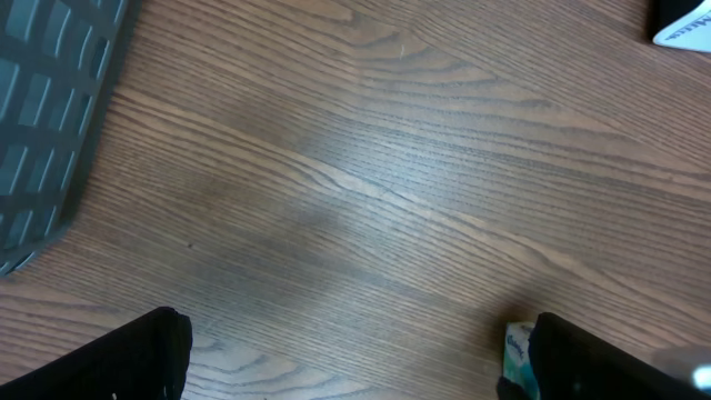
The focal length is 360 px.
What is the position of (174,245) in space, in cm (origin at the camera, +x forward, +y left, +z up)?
(27.7, 14.1, -3.4)

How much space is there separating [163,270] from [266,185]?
0.336 feet

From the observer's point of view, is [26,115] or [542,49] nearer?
[26,115]

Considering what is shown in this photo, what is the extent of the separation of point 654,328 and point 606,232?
0.107 metres

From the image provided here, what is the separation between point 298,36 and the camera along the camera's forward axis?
0.282m

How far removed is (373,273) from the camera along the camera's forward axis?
0.299 m

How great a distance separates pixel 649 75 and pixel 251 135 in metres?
0.356

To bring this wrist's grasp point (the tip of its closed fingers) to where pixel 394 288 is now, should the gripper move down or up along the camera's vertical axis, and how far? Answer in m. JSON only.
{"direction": "down", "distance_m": 0.039}

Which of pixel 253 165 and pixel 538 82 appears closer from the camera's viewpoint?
pixel 253 165

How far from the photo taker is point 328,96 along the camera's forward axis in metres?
0.287

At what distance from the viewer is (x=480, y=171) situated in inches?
12.09

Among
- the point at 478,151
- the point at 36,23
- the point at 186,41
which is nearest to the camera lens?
the point at 36,23

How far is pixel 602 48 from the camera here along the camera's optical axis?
1.039 feet

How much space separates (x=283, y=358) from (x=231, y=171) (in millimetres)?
156

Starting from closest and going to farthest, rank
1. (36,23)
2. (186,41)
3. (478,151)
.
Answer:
1. (36,23)
2. (186,41)
3. (478,151)

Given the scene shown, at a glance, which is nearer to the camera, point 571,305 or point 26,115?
point 26,115

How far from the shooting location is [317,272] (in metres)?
0.293

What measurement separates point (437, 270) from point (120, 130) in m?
0.272

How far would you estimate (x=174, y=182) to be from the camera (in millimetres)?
275

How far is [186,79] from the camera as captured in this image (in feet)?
0.892

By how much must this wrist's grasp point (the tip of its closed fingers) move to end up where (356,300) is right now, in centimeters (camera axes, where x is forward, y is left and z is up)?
(20.3, 0.0, -4.8)

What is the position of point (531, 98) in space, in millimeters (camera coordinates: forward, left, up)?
(310, -150, 89)

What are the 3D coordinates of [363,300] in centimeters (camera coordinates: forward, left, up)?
(29.9, -0.5, -8.2)

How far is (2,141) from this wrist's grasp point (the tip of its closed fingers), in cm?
18.2

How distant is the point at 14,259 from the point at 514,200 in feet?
1.143

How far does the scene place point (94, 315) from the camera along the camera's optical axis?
272mm

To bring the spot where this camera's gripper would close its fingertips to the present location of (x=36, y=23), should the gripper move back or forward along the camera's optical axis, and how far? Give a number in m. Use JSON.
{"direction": "forward", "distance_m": 0.064}
